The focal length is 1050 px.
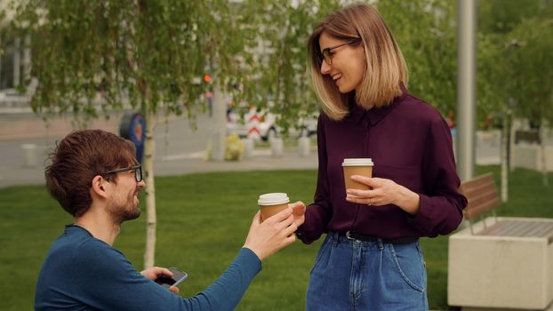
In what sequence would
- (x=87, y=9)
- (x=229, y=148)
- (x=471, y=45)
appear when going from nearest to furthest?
(x=87, y=9), (x=471, y=45), (x=229, y=148)

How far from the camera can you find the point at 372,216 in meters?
3.38

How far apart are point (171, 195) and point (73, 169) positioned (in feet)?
51.2

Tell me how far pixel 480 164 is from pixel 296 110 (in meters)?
17.2

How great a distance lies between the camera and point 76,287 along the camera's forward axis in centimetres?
271

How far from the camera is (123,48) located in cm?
917

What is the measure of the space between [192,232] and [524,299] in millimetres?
6306

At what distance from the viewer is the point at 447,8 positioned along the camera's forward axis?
1714cm

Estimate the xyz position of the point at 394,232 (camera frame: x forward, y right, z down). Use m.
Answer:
(3.38, 0.38, 0.25)

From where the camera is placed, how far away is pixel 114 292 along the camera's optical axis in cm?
271

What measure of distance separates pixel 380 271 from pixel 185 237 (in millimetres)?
9674

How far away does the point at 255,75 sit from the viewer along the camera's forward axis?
1116 centimetres

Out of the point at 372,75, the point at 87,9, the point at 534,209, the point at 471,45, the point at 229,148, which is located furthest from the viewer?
the point at 229,148

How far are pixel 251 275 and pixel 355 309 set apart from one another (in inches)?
25.8

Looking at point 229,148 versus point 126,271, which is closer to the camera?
point 126,271

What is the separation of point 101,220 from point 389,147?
1023 mm

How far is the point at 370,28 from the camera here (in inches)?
133

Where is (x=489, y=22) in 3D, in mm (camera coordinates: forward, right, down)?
(27219, 5516, -3443)

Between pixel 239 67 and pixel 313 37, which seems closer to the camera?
pixel 313 37

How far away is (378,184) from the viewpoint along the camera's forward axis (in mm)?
3176

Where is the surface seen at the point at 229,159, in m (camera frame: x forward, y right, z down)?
(29.53, -1.31, 0.11)

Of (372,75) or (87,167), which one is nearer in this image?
(87,167)

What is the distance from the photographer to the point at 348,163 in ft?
10.5
